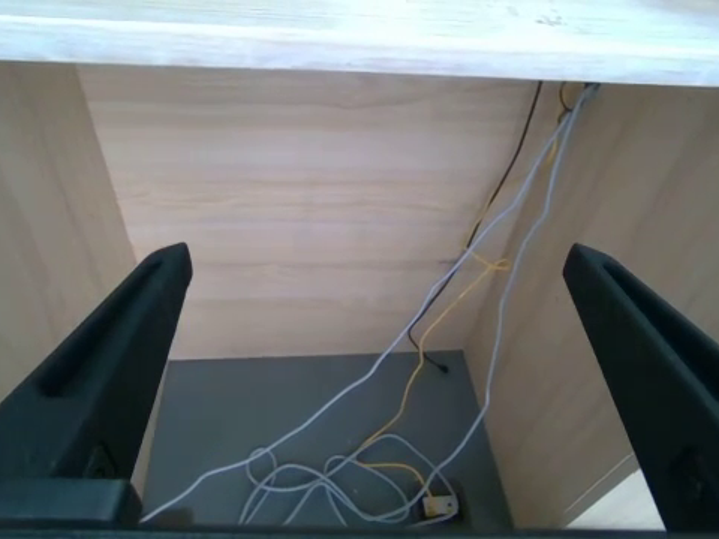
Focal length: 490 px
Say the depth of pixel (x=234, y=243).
35.2 inches.

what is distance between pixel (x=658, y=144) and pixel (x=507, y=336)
19.0 inches.

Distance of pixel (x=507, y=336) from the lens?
38.9 inches.

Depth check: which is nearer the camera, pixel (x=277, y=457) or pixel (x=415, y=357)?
Pixel (x=277, y=457).

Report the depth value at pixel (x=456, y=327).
44.8 inches.

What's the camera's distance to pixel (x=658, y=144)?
23.8 inches.

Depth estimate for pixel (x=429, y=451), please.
40.9 inches.

